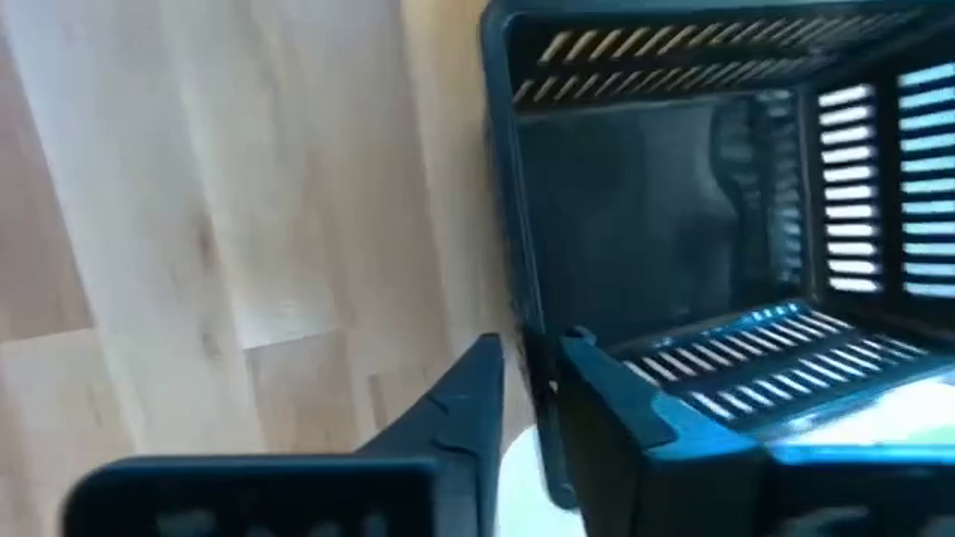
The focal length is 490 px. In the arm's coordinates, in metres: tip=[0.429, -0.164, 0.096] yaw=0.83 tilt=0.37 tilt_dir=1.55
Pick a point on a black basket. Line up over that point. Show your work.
Black basket: at (724, 132)
Spot straight below the gripper: (443, 285)
Error right in the picture ≈ 0.136 m
Error up in the picture ≈ 0.070 m
Picture right, in the arm's axes = (cos(yaw), sin(yaw)) = (cos(0.83), sin(0.83)) = (0.675, 0.738)
Picture up, in the arm's axes = (-sin(yaw), cos(yaw)) = (-0.738, 0.675)
Move = error right · picture right + error up · picture up = 0.136 · (0.675, 0.738) + 0.070 · (-0.738, 0.675) = (0.040, 0.148) m
New position = tip + move = (0.429, -0.164) + (0.040, 0.148) = (0.469, -0.016) m
Length of the move = √(0.040² + 0.148²) = 0.153 m
Lined up already (within 0.02 m)? 0.153 ≥ 0.02, so no
